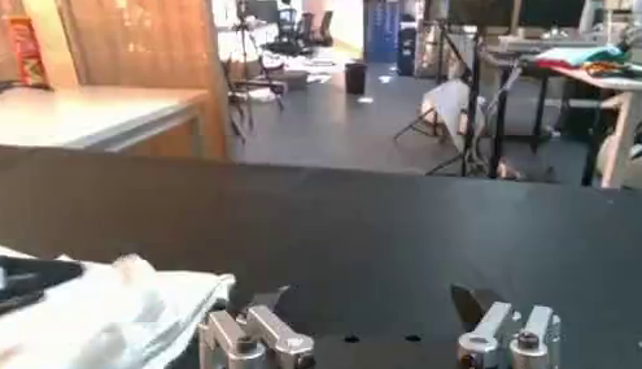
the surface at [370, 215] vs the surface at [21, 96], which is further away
the surface at [21, 96]

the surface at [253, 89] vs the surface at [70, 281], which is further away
the surface at [253, 89]

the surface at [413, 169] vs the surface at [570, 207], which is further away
the surface at [413, 169]

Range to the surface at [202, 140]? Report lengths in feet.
4.5 feet

